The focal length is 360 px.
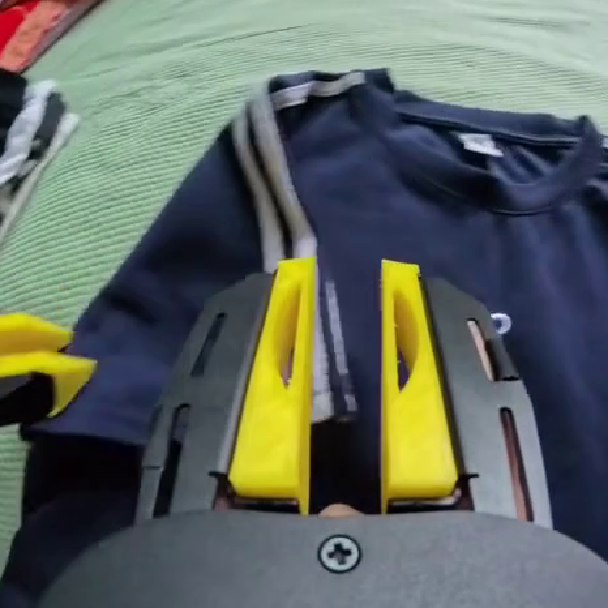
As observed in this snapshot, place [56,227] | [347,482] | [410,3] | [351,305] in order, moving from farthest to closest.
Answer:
[410,3]
[56,227]
[351,305]
[347,482]

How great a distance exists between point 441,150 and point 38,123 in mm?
359

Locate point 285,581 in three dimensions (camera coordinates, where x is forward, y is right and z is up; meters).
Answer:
(0.045, -0.004, -0.040)

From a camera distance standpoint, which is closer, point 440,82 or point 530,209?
point 530,209

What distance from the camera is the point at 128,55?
38.6 centimetres

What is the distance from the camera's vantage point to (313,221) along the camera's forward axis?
0.236 metres

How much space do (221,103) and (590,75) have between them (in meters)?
0.396

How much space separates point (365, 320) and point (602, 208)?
19.2 centimetres

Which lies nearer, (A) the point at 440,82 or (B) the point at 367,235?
(B) the point at 367,235

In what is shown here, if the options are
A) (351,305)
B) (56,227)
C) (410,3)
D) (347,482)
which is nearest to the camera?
(347,482)

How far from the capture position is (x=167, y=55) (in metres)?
0.358

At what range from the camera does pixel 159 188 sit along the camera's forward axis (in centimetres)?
26.6

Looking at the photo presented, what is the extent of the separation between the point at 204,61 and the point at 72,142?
162mm

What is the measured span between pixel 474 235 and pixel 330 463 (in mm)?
162

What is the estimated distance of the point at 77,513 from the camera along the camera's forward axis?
6.85 inches

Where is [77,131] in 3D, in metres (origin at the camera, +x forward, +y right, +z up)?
(0.321, -0.244, 0.174)

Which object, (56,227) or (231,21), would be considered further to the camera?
(231,21)

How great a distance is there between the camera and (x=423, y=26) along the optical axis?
326 millimetres

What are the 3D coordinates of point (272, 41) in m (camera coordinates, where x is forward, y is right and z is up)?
(0.337, -0.043, 0.284)

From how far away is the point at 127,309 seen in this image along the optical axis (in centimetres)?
21.6

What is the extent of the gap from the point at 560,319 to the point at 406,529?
0.628ft

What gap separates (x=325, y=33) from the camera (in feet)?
1.093

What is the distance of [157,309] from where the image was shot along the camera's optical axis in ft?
0.700
